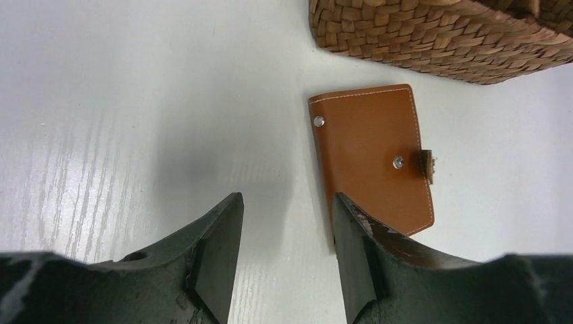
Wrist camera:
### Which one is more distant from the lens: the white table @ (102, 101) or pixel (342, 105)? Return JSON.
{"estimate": "pixel (342, 105)"}

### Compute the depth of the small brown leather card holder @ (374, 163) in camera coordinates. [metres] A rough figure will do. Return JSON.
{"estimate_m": 0.19}

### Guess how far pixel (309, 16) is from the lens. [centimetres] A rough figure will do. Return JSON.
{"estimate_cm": 19}

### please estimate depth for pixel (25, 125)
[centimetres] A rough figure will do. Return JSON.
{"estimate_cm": 13}

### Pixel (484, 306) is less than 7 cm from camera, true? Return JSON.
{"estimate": true}

